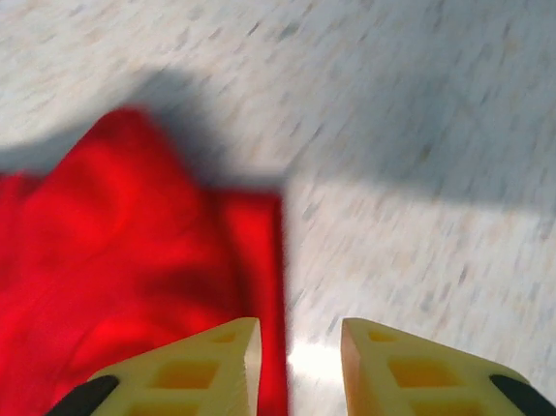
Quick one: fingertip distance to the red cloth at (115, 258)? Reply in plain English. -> The distance from the fingertips to the red cloth at (115, 258) is 2.9 inches.
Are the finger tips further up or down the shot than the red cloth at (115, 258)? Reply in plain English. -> The finger tips are further down in the shot.
